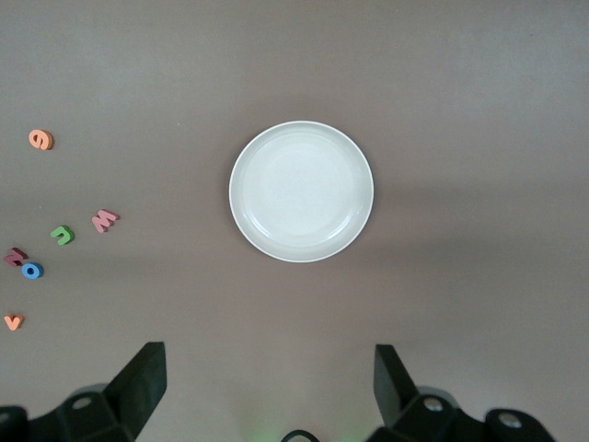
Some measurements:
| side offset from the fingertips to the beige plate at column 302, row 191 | 22mm right |
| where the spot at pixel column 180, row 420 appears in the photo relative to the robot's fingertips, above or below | below |
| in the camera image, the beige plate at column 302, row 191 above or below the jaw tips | above |
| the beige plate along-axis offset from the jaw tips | 352mm |
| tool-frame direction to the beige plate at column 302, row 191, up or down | up |
